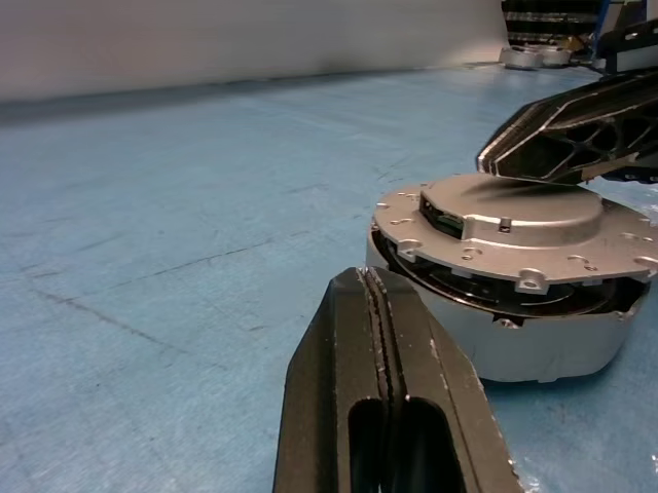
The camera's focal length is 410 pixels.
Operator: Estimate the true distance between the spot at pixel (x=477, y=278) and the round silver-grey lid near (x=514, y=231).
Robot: Looks like 2 cm.
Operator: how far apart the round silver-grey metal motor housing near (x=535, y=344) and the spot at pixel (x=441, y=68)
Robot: Looks like 98 cm.
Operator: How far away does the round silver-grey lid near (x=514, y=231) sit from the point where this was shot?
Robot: 12 cm or so.
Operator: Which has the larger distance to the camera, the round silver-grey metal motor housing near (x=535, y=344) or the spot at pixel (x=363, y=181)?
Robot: The spot at pixel (x=363, y=181) is deeper.
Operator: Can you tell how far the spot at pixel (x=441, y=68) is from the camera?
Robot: Roughly 95 cm.
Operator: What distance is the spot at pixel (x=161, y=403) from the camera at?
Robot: The spot at pixel (x=161, y=403) sits about 12 cm away.
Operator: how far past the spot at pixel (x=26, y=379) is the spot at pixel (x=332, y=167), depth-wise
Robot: 18 cm.
